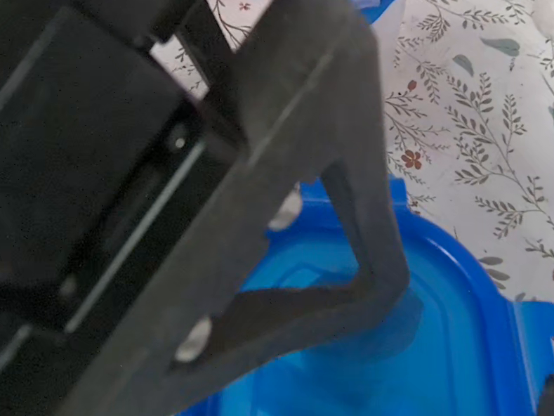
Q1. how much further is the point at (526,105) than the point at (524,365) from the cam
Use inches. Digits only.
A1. 8.3

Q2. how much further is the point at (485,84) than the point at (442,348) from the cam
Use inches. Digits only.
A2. 8.4

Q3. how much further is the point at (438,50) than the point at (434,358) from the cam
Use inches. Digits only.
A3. 9.2

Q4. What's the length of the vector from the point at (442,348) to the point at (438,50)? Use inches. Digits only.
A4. 11.5

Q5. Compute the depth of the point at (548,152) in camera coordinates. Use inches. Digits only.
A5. 12.2

